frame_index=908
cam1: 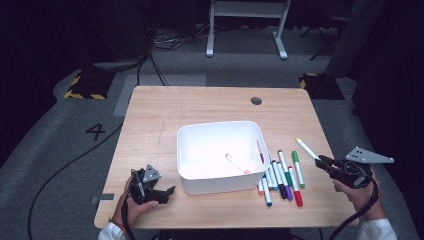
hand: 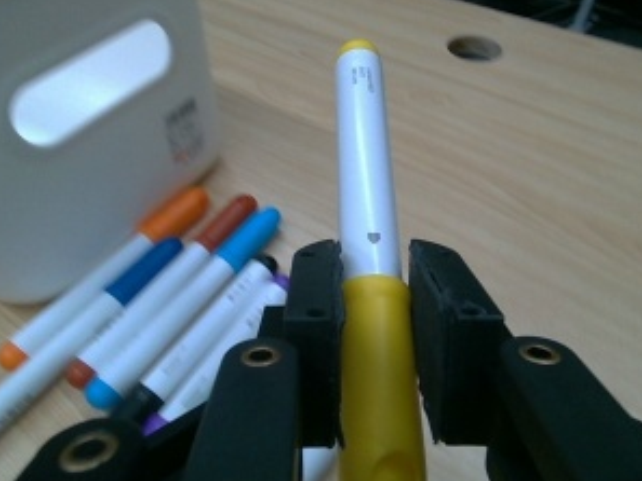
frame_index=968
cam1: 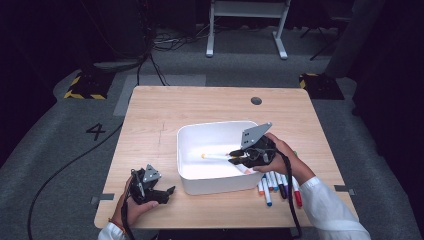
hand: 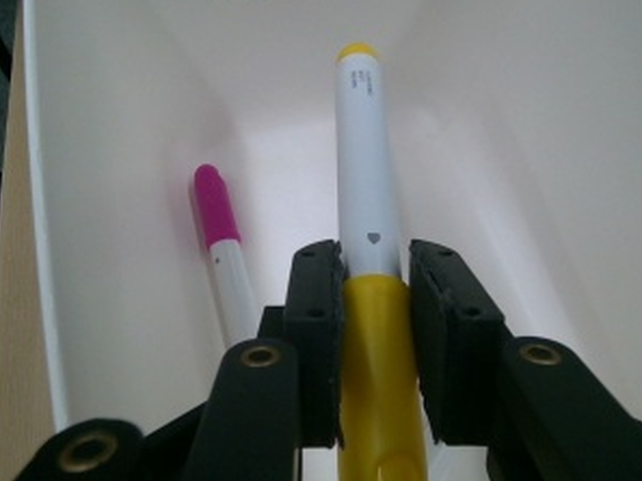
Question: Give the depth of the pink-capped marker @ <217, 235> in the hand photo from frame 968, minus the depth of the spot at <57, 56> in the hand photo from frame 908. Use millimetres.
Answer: 42 millimeters

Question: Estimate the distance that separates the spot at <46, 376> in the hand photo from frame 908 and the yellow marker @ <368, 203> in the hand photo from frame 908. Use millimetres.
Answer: 182 millimeters

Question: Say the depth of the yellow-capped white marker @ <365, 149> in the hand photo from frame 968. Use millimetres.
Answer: 121 millimeters

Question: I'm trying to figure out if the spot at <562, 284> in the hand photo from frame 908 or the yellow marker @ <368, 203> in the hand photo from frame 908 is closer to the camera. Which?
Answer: the yellow marker @ <368, 203> in the hand photo from frame 908

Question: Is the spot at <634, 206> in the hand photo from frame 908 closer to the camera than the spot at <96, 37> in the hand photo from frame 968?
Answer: no

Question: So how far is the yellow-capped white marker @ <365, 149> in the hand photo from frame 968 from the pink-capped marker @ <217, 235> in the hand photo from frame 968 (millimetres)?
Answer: 122 millimeters

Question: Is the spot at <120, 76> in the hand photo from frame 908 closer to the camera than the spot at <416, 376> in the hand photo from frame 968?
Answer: no

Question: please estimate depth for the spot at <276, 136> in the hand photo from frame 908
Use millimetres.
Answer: 341 millimeters

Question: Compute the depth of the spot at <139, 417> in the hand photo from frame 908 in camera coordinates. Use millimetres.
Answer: 197 millimeters

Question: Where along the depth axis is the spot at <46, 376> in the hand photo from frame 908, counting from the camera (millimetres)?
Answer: 213 millimeters

